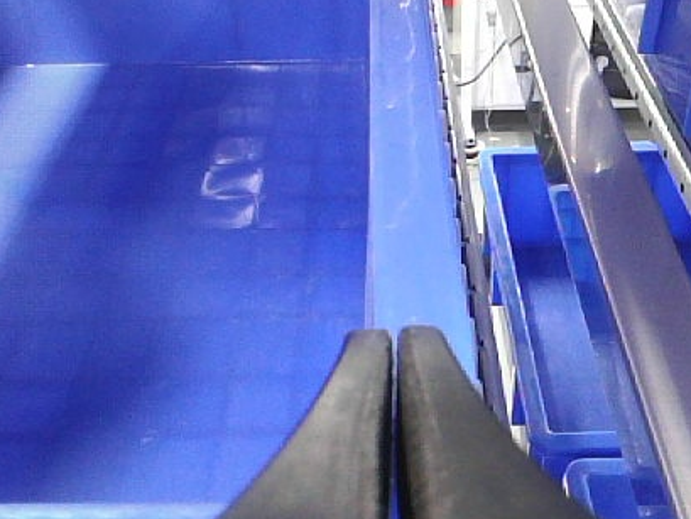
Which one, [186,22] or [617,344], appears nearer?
[617,344]

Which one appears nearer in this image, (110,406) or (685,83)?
(110,406)

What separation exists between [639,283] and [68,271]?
265 millimetres

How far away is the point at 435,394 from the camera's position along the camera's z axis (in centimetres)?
9.7

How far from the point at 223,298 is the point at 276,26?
0.739 ft

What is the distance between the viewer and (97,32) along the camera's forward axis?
549mm

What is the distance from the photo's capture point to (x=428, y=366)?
0.341 feet

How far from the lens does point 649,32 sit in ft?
1.708

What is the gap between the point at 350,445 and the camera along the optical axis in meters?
0.087

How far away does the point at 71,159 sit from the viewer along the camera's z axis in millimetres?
485

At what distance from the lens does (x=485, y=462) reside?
8.4 centimetres

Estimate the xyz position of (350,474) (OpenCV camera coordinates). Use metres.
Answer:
(0.001, 0.020, 0.082)

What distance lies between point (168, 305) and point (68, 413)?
0.066 m

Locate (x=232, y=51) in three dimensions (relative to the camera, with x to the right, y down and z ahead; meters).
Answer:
(-0.076, -0.139, 0.553)

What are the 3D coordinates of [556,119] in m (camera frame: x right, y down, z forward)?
(0.115, -0.076, 0.446)

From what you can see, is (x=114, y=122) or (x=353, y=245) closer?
(x=353, y=245)

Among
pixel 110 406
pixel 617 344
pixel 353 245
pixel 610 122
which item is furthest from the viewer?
pixel 610 122

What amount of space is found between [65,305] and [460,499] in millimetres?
347

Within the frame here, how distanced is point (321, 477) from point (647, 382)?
0.923 feet

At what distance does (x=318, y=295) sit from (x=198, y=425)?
3.28 inches

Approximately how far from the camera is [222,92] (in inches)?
21.00

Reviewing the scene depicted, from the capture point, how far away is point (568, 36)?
496mm

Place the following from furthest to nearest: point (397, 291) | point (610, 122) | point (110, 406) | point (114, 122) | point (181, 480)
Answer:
point (114, 122) → point (610, 122) → point (110, 406) → point (181, 480) → point (397, 291)
